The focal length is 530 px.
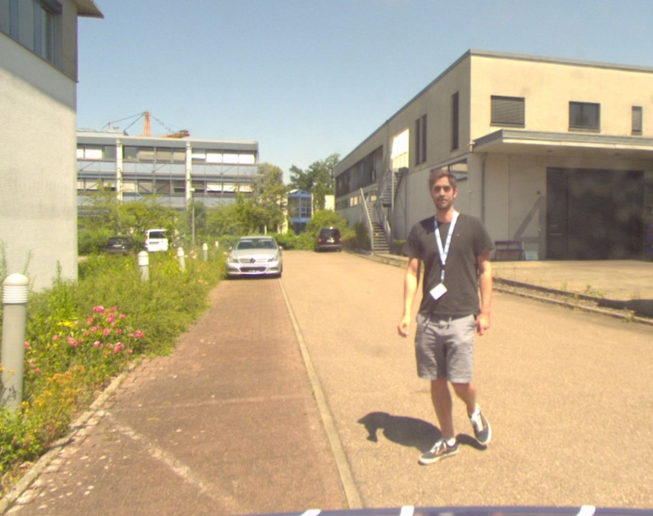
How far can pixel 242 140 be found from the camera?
55624mm

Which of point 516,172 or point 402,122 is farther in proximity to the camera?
point 402,122

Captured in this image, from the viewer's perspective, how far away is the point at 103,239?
4161cm

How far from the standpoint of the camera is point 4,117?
13984 mm

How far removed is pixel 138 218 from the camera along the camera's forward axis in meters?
49.6

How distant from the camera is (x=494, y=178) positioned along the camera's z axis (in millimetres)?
22249

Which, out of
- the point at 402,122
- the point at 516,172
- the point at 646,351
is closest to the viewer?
the point at 646,351

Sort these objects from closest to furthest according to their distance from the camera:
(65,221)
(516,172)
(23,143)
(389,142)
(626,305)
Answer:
(626,305)
(23,143)
(65,221)
(516,172)
(389,142)

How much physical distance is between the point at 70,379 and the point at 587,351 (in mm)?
6031

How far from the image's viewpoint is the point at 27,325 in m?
6.87

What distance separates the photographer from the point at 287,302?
502 inches

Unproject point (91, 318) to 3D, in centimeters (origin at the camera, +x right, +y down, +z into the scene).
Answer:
(-274, 71, 699)

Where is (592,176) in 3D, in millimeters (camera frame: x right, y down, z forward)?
(12472, -3803, 23048)

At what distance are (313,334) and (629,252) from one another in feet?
68.9

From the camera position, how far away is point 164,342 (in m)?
7.26

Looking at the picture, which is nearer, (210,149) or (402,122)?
(402,122)

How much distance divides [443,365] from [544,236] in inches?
848

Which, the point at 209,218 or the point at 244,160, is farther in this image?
the point at 244,160

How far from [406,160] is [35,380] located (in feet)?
112

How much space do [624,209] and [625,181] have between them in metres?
1.32

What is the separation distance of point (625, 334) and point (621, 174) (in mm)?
18724

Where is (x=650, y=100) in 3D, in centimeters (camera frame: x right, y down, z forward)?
(1529, -740, 2275)

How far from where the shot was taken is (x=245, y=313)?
11163mm
